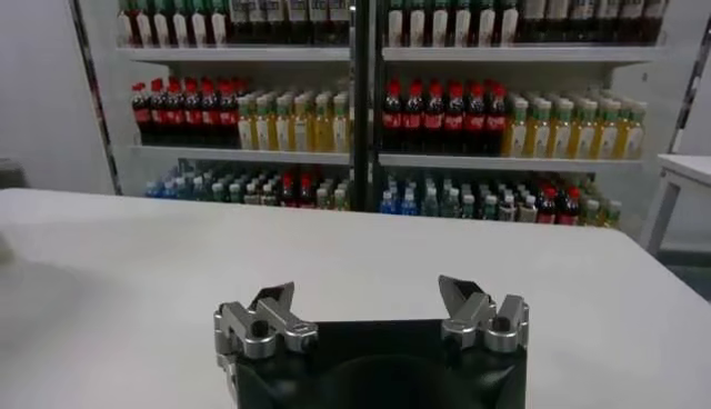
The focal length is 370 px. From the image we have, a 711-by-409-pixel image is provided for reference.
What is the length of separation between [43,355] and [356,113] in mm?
1027

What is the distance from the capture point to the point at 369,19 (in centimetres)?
113.5

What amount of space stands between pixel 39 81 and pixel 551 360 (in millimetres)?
2875

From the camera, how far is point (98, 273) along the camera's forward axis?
0.484 metres

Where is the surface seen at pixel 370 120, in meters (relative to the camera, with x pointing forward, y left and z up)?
(1.229, -0.036, 0.294)

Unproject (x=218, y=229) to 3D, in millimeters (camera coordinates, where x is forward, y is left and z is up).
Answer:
(600, 231, -34)

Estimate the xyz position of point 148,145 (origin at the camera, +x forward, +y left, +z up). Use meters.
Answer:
(1.490, 0.861, 0.259)

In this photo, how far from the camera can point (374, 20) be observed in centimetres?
113.8

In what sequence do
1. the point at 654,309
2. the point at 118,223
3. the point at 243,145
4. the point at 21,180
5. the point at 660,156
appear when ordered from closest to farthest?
the point at 654,309, the point at 118,223, the point at 660,156, the point at 243,145, the point at 21,180

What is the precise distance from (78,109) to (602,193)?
9.110 ft

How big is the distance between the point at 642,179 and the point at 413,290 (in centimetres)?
127.7

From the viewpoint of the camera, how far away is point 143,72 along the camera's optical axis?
1.749 meters

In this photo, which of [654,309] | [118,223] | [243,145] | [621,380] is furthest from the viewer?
[243,145]

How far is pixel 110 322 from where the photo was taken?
39.5cm

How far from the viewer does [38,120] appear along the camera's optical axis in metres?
2.246

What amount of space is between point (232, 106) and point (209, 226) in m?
0.923

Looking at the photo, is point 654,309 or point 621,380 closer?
point 621,380

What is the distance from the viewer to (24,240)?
571 mm

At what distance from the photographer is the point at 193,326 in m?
0.389

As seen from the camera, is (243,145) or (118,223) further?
(243,145)

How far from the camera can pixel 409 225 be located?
61.6cm

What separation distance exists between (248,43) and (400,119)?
62.6cm

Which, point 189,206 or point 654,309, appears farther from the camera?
point 189,206
